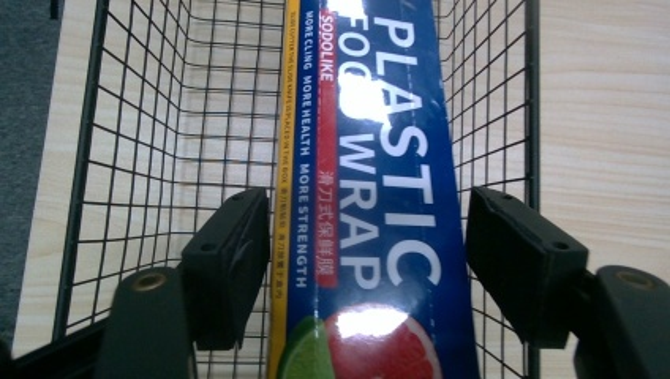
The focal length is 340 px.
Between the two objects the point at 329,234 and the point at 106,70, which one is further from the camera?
the point at 106,70

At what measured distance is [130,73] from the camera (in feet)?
0.606

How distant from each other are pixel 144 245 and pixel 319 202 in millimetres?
134

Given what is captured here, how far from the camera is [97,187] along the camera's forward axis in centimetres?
17.8

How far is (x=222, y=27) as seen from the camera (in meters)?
0.190

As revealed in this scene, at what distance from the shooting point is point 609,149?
204mm

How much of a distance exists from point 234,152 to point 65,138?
88mm

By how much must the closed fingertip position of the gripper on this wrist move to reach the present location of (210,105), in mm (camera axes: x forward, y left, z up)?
(72, 77, 53)

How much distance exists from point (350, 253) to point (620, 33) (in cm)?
24.3

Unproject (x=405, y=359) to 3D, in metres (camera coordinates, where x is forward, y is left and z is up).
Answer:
(0.075, -0.015, -0.037)

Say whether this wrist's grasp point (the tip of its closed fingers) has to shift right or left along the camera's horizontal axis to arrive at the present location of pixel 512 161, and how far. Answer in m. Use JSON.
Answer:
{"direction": "right", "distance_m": 0.093}

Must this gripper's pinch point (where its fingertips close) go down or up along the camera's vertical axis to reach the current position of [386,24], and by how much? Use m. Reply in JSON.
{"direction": "up", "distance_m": 0.061}

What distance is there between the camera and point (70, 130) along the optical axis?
179 mm

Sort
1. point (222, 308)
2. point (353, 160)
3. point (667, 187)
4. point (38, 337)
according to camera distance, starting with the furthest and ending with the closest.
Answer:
point (667, 187)
point (38, 337)
point (353, 160)
point (222, 308)

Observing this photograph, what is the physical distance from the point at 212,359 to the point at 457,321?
0.484 feet

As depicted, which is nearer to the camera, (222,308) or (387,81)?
(222,308)

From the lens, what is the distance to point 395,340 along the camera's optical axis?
7.7cm

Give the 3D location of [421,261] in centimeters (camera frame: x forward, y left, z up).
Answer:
(8.5, -2.1, -1.8)

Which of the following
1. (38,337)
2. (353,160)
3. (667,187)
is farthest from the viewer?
(667,187)

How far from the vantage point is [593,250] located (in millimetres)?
198

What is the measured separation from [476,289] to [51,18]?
1157 millimetres

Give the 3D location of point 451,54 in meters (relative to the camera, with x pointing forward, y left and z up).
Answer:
(0.199, -0.068, 0.079)

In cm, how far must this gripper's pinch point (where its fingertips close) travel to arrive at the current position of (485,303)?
11.4

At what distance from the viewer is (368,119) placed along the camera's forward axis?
0.320ft

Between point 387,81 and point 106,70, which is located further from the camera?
point 106,70

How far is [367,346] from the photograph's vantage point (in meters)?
0.075

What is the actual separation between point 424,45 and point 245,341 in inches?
6.33
